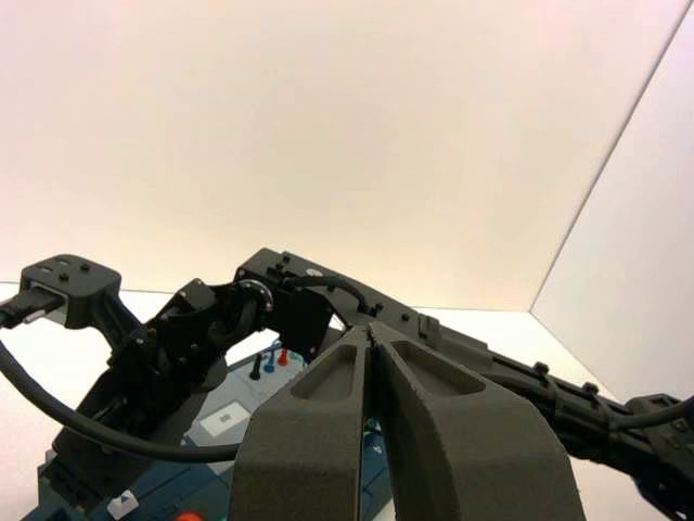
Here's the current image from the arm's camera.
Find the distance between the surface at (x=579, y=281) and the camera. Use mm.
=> 954 millimeters, roughly.
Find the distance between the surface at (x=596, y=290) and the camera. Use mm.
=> 917 millimeters, roughly.
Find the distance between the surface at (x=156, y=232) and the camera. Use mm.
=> 747 millimeters, roughly.
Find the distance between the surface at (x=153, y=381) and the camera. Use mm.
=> 283 millimeters, roughly.
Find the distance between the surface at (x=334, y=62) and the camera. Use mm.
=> 695 millimeters, roughly.
